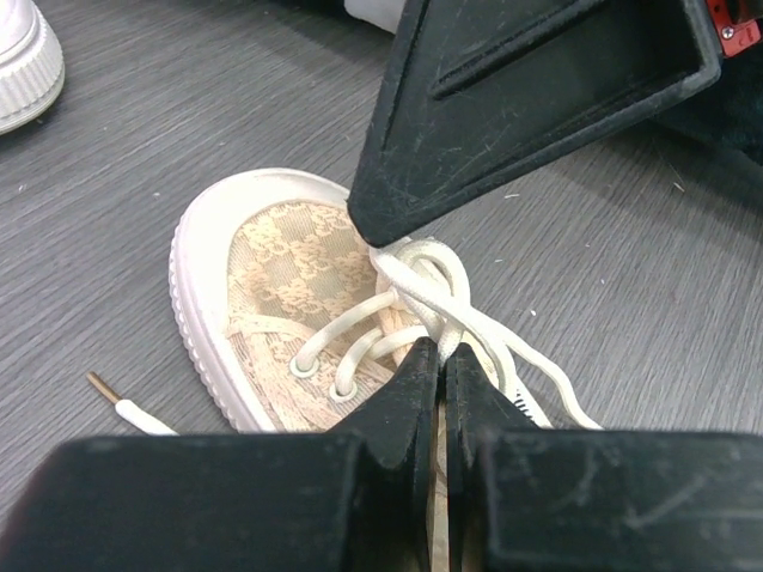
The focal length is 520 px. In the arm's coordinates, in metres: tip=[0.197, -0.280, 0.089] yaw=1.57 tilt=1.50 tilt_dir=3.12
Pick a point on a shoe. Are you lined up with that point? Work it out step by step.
Shoe: pixel (4, 71)
Where the gripper would land if lowered straight down: (441, 352)
Offset right in the picture ≈ -0.180 m
Offset up in the picture ≈ 0.127 m
Picture right, in the arm's axes = (cos(yaw), sin(yaw)) = (cos(1.57), sin(1.57)) = (0.001, 1.000)
Picture up, in the arm's axes = (-sin(yaw), cos(yaw)) = (-1.000, 0.001)
Move = offset right · picture right + offset up · picture up = -0.180 · (0.001, 1.000) + 0.127 · (-1.000, 0.001) = (-0.127, -0.180) m
Goal = tip + move = (0.197, -0.280) + (-0.127, -0.180) = (0.070, -0.460) m
Length of the move = √((-0.127)² + (-0.180)²) = 0.220 m
Lined up (within 0.02 m)? 0.220 ≥ 0.02, so no
